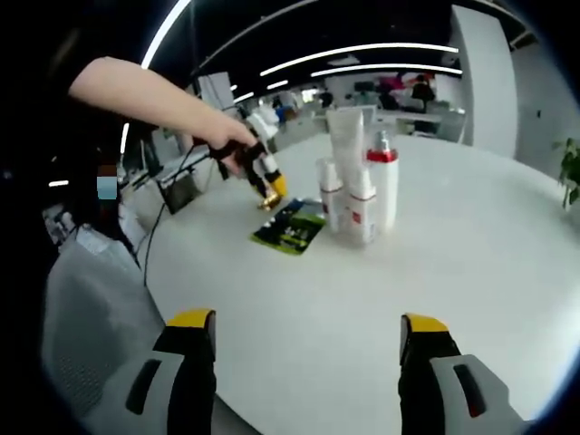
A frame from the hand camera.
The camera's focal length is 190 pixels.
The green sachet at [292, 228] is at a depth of 33.8 centimetres.
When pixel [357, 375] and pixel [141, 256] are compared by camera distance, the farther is pixel [141, 256].
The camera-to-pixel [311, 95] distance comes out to 356.3 centimetres.
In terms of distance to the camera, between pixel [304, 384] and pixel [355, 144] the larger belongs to pixel [355, 144].
